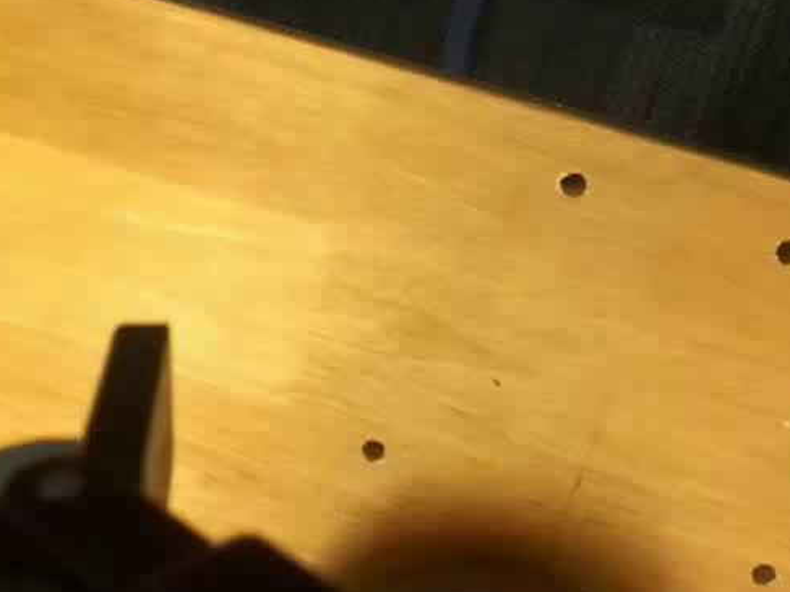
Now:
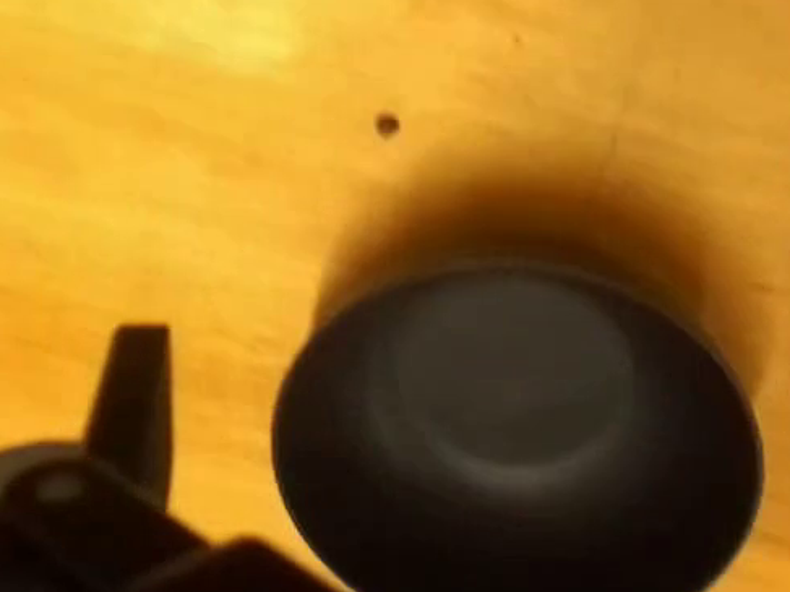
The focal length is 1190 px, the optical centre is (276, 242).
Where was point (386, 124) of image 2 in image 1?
[372, 448]
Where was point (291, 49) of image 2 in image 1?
[287, 375]
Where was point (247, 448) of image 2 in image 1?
out of view
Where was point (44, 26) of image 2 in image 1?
[54, 339]
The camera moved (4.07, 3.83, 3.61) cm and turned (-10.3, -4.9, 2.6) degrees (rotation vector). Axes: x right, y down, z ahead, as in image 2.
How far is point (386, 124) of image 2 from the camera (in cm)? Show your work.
Match in image 1: (372, 448)
Lens distortion: small
With the camera's turn undone = (372, 448) rotated by (10.3, 4.9, -2.6) degrees = (478, 226)
Shift in y = 226 - 124 = 102 px
Pixels from centre = 226 - 242 = -16 px
Depth = (focal length * move down - pixels from centre * move ahead) / shift = (1190 * 3.83 - (-16) * 3.61) / 102 = (4557.7 - (-57.76)) / 102 = 4615.46 / 102 = 45.2 cm
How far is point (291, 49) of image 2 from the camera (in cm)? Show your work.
Match in image 1: (287, 375)
Lens distortion: small
With the camera's turn undone = (287, 375) rotated by (10.3, 4.9, -2.6) degrees = (390, 157)
Shift in y = 157 - 49 = 108 px
Pixels from centre = 157 - 242 = -85 px
Depth = (focal length * move down - pixels from centre * move ahead) / shift = (1190 * 3.83 - (-85) * 3.61) / 108 = (4557.7 - (-306.85)) / 108 = 4864.55 / 108 = 45.0 cm
